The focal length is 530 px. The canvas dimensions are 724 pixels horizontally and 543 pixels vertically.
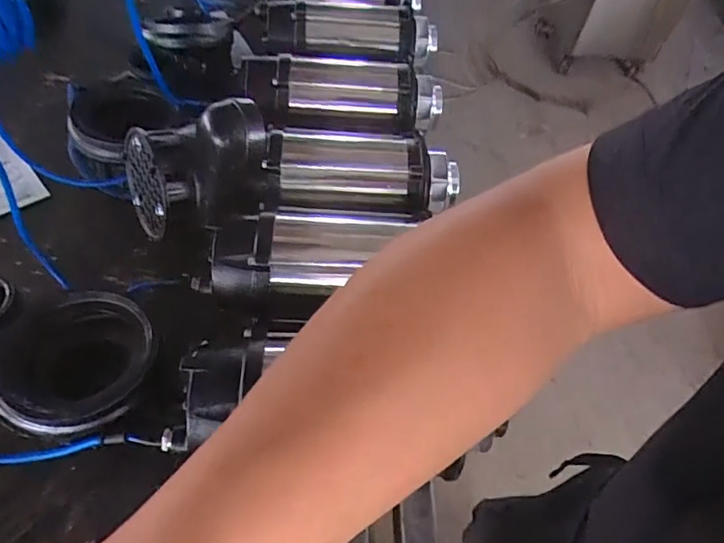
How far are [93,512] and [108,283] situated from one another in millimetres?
287

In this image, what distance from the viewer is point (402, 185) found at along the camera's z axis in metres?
0.690

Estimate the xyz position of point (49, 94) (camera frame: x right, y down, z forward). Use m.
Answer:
(-0.559, -0.317, 0.946)

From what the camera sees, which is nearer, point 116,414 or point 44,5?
point 116,414

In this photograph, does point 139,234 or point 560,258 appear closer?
point 560,258

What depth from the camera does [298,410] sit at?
17.8 centimetres

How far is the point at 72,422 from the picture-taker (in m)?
0.468

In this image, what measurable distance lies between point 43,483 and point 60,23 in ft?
3.670

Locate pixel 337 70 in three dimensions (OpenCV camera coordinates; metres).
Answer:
(-0.039, -0.311, 0.819)

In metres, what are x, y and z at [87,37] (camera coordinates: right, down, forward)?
(-0.644, -0.550, 1.242)

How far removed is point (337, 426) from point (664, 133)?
0.179 meters

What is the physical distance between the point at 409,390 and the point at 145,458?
0.417m

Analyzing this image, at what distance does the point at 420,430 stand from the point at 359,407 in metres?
0.029

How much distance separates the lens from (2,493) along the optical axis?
19.53 inches

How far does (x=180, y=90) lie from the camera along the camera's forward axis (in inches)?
34.73

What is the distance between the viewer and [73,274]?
67.3 centimetres

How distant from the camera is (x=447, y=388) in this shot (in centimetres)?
20.0

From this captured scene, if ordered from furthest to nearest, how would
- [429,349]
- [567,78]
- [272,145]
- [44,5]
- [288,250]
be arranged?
1. [567,78]
2. [44,5]
3. [272,145]
4. [288,250]
5. [429,349]

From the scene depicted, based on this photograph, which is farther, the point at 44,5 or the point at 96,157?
the point at 44,5

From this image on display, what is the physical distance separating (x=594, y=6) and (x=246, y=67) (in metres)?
2.118

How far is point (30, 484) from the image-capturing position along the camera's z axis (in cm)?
50.0

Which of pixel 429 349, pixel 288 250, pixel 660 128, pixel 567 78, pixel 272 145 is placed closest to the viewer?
pixel 429 349

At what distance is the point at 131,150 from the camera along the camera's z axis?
2.153 ft
